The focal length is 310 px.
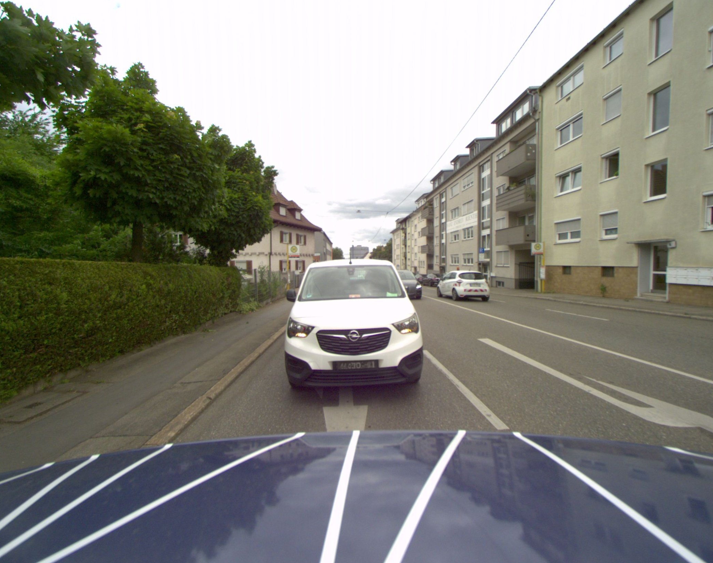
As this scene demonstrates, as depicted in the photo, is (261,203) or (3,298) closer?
(3,298)

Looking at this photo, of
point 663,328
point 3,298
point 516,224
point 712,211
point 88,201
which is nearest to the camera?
point 3,298

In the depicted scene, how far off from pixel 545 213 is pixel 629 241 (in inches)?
256

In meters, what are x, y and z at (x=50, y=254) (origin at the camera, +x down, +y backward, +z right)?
(-0.71, -8.11, -7.95)

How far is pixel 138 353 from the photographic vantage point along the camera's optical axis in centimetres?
569

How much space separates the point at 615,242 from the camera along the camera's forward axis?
49.5 feet

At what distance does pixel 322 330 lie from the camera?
369 cm

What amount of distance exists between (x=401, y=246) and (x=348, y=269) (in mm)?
69875

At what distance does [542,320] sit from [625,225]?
8.88 m

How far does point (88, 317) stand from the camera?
4.40 metres

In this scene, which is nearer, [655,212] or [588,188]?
[655,212]

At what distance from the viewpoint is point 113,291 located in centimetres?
493

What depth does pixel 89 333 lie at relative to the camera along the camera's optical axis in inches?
175

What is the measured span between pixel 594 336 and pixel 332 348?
7081 mm

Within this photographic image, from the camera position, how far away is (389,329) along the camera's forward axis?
144 inches

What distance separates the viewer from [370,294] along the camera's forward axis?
5.56 metres

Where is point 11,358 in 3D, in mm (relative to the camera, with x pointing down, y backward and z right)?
(844, -3455, -3790)

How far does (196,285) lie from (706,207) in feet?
56.5

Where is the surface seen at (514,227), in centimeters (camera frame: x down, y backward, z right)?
(-388, -2229, 1132)

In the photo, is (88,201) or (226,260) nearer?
(88,201)

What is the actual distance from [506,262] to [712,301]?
14731 mm

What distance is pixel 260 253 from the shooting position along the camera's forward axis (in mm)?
28946

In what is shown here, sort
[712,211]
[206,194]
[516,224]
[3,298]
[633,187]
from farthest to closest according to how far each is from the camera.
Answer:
[516,224], [633,187], [712,211], [206,194], [3,298]
